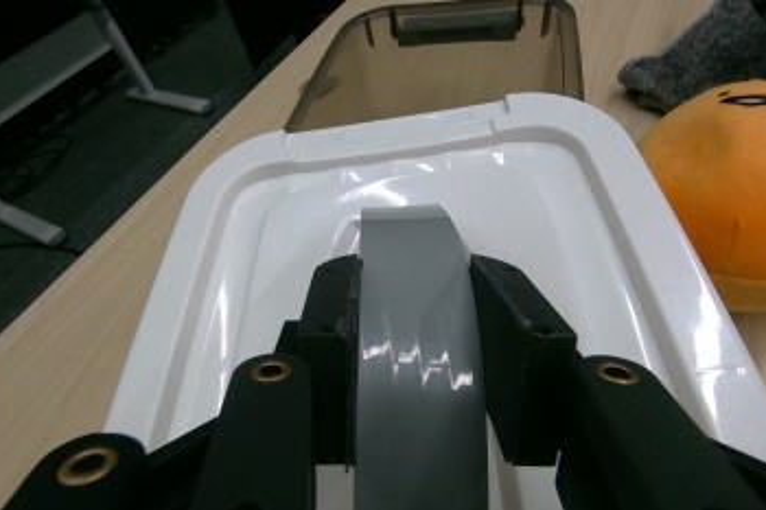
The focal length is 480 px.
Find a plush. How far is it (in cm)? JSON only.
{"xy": [738, 149], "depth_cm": 24.2}
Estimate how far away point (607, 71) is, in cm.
47.1
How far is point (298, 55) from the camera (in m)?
0.62
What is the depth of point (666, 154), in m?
0.27
